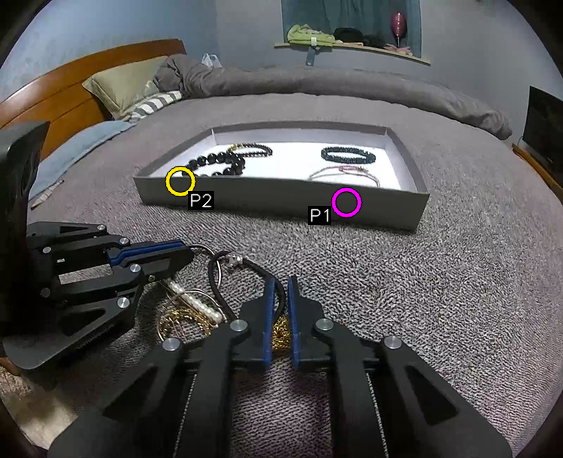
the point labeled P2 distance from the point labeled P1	14.6 centimetres.
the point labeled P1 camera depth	15.3 centimetres.
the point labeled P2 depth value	18.4 centimetres.
